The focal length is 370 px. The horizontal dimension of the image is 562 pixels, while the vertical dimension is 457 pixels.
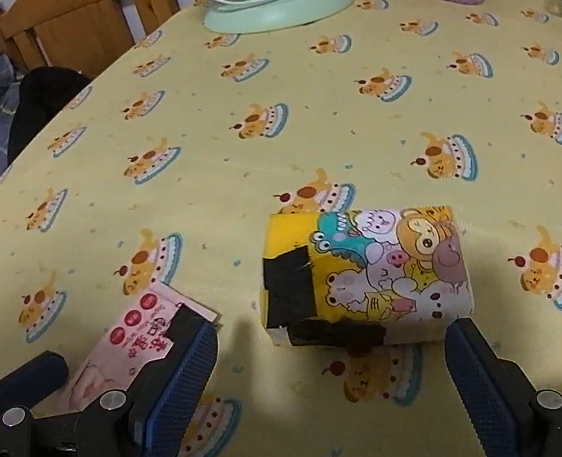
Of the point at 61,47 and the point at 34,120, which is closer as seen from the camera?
the point at 34,120

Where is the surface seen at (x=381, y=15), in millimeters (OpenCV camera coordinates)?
(94, -213, 320)

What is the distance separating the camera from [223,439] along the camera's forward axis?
122mm

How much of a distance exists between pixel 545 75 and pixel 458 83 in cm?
8.5

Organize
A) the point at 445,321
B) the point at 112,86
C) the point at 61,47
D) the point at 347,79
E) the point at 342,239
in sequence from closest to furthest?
the point at 445,321, the point at 342,239, the point at 347,79, the point at 112,86, the point at 61,47

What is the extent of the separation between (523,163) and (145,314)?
0.207 meters

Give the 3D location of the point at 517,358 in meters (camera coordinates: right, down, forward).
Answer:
(0.089, 0.051, 0.115)

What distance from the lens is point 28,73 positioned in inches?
23.41

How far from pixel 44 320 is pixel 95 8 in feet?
2.532

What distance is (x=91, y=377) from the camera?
0.137 m

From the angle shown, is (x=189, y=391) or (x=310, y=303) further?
(x=310, y=303)

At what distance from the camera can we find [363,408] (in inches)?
4.73

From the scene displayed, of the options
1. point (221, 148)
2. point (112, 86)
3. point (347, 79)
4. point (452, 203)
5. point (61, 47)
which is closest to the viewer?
point (452, 203)

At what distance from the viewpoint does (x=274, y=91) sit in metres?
0.255

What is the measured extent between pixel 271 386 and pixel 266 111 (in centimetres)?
17.4

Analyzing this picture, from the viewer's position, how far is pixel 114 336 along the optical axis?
0.148 meters

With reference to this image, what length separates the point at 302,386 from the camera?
13.0 cm

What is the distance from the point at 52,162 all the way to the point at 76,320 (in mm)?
162

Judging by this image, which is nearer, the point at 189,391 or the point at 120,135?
the point at 189,391

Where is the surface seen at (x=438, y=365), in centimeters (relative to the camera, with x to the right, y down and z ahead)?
(5.7, 5.1, 12.3)

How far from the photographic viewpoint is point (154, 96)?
0.289m

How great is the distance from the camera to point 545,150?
175 millimetres

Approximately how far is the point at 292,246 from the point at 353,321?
37 millimetres
